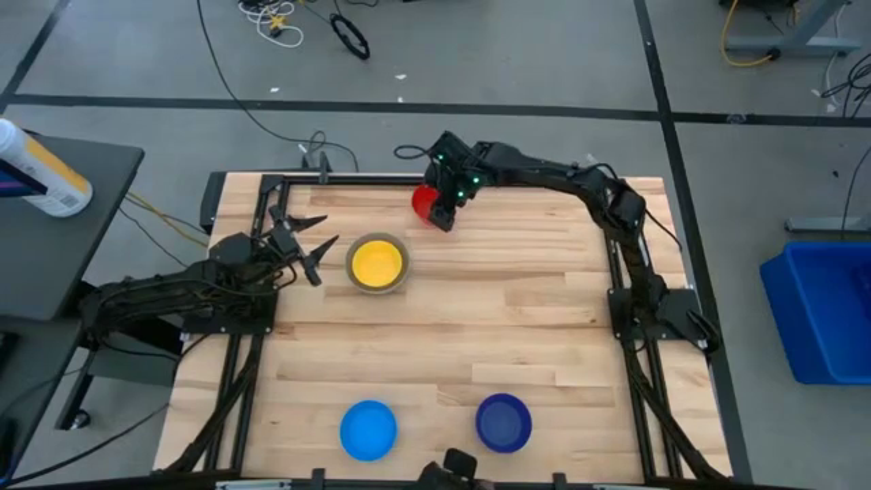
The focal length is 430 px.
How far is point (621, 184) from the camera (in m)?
0.761
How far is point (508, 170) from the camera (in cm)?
79.9
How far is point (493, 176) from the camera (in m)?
0.824
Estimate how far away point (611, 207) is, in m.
0.759
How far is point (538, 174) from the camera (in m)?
0.775
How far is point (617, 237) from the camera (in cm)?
76.1
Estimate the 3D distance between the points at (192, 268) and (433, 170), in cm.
51.7
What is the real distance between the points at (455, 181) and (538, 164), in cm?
19.7
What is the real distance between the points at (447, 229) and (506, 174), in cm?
19.1
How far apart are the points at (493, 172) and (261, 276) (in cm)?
49.3
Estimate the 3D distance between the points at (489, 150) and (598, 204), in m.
0.228
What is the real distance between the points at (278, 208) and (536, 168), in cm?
50.7
